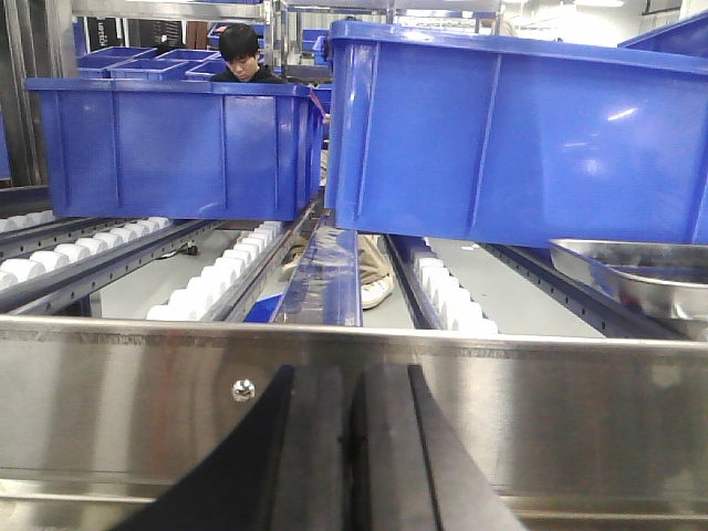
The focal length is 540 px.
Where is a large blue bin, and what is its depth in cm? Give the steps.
Position in the image: (512, 141)
Opposite edges: (508, 244), (528, 40)
Size in pixels = √((528 - 508)² + (244 - 40)²) = 205 px
Actual size ≈ 17.6 cm
Depth = focal length × actual size / size in pixels = 540 × 17.6 / 205 = 46.4 cm
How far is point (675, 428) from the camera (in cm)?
21.6
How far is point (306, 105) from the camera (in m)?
0.747
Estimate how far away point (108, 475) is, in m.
0.218
